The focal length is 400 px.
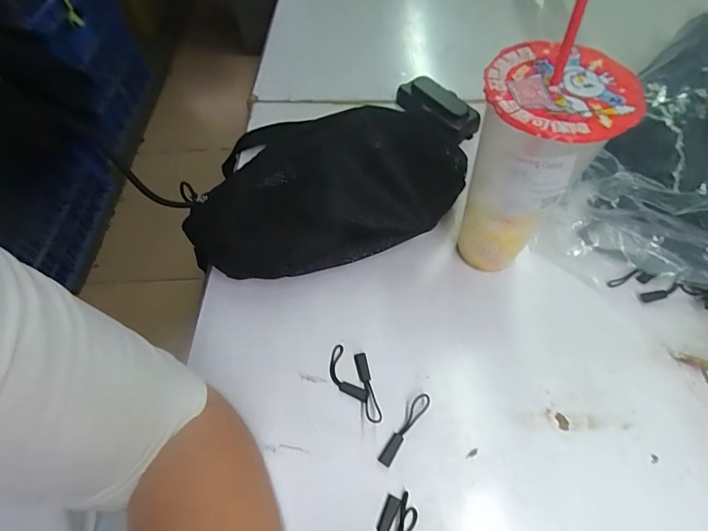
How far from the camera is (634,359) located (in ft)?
1.091

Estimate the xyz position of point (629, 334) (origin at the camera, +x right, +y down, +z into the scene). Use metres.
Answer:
(0.236, 0.059, 0.344)

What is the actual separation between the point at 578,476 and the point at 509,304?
0.137 m

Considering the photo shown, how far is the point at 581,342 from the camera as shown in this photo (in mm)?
342

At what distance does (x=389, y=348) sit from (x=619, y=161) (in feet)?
0.942

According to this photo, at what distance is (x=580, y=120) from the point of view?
225 mm

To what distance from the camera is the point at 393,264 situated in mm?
361

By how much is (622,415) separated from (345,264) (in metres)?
0.250

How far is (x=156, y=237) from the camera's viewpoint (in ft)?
4.793

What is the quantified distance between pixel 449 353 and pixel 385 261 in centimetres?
9.6

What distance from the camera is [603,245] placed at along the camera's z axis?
0.373 meters

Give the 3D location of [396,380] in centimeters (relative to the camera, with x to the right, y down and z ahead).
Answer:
(3.5, 9.4, 32.7)

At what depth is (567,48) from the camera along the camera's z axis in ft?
0.745

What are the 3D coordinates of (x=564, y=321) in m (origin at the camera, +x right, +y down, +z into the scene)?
(0.184, 0.049, 0.349)

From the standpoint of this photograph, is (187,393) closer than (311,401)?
Yes

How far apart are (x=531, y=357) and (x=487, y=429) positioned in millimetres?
73

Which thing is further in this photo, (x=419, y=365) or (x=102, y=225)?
(x=102, y=225)

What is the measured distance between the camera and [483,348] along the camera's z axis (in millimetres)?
338

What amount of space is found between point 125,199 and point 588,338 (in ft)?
4.851

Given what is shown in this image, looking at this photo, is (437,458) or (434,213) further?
(434,213)

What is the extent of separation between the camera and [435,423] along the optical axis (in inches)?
12.15

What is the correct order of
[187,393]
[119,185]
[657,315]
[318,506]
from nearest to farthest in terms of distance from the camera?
[187,393] < [318,506] < [657,315] < [119,185]

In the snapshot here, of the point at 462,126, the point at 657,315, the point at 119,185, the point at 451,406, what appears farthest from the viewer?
the point at 119,185
